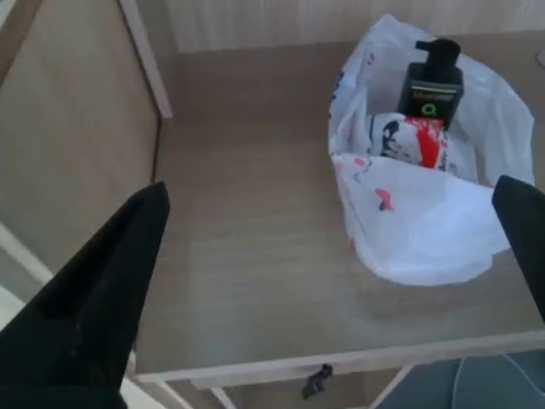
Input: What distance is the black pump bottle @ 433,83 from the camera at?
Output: 17.0 inches
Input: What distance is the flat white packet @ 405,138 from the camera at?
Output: 15.7 inches
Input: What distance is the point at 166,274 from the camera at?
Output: 16.8 inches
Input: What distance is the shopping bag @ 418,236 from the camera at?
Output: 13.0 inches
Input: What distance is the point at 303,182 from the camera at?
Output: 19.2 inches
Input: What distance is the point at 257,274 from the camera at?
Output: 16.6 inches
